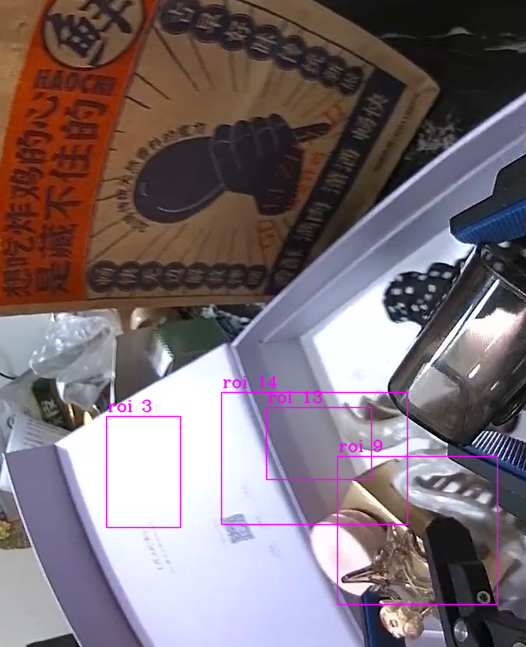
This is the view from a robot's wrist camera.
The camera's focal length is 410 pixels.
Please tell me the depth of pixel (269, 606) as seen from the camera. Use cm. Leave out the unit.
22.9
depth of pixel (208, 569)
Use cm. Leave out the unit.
25.2
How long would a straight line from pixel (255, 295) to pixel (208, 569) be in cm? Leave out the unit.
19.0
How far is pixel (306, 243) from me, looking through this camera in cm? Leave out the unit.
22.5
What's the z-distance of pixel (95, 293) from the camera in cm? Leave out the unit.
17.9
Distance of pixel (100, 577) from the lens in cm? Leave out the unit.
30.3
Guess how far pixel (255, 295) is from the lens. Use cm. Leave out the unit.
23.3
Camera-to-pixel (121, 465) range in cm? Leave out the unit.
29.5
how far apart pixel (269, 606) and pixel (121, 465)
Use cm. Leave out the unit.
15.0
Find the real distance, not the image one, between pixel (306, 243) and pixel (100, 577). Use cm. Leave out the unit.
33.1
